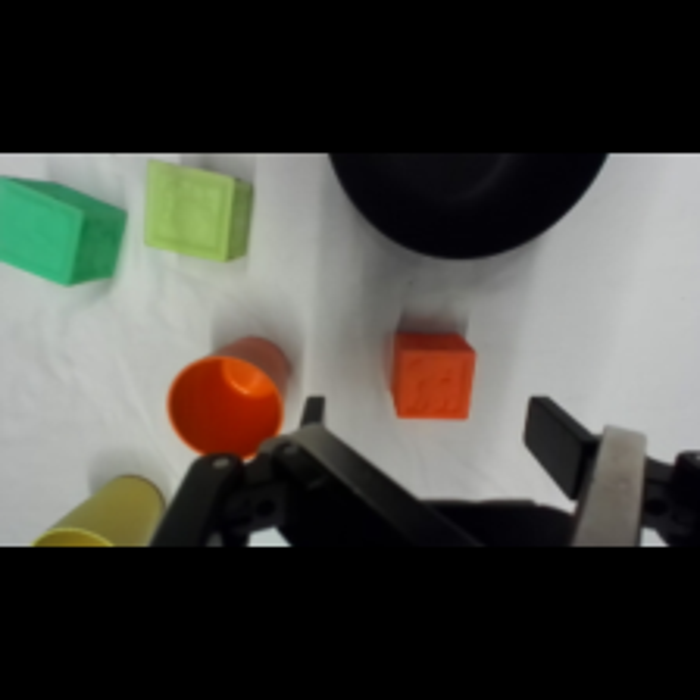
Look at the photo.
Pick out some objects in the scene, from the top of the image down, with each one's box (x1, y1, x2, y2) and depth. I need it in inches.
1. black bowl: [331, 153, 609, 259]; 11.1 in
2. teal green block: [147, 162, 253, 262]; 9.7 in
3. teal green block: [0, 178, 128, 284]; 9.7 in
4. red block: [394, 334, 478, 419]; 10.6 in
5. orange cup: [169, 338, 291, 459]; 12.5 in
6. yellow cup: [34, 478, 166, 547]; 12.6 in

